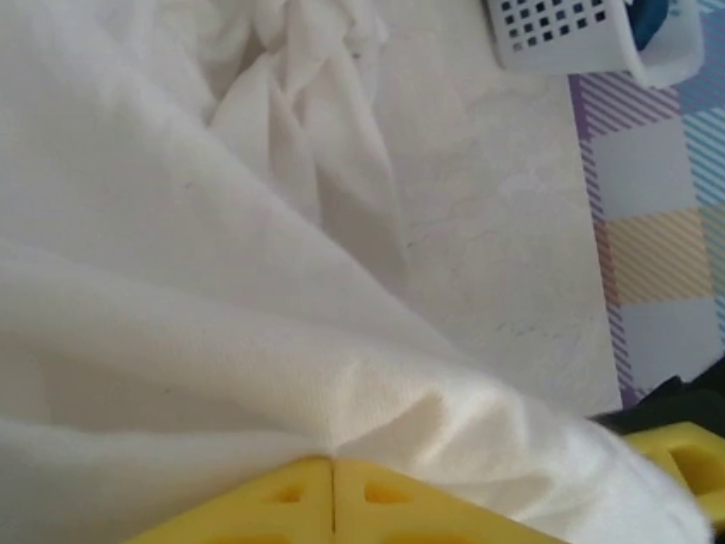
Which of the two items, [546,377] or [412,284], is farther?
[546,377]

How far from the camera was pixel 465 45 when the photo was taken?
48.4cm

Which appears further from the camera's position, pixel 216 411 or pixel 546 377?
pixel 546 377

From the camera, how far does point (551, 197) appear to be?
0.568 meters

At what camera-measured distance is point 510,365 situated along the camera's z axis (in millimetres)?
477

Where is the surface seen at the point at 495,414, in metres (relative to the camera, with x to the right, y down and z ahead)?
(0.018, 0.020, 0.095)

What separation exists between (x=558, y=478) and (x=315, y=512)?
0.042 meters

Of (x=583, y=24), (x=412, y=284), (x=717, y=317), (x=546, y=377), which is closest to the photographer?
(x=412, y=284)

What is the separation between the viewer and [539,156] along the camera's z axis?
560mm

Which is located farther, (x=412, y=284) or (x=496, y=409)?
(x=412, y=284)

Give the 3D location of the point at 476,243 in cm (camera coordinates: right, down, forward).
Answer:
(7.7, -1.9, 46.1)

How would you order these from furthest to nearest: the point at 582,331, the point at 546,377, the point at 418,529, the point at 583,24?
the point at 582,331 → the point at 546,377 → the point at 583,24 → the point at 418,529

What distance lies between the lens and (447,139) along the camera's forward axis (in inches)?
17.56

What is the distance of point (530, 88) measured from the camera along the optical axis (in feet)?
1.849

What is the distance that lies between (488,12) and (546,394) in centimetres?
29.5

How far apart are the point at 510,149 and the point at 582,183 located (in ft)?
0.464

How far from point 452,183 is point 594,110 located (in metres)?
0.327

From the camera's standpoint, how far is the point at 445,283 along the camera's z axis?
423 mm

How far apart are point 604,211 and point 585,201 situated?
3.31 inches

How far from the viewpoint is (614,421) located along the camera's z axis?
0.484 feet

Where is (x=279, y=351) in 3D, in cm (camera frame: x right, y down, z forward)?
(-1.1, 1.1, 9.1)

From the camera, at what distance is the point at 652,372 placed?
2.283 ft
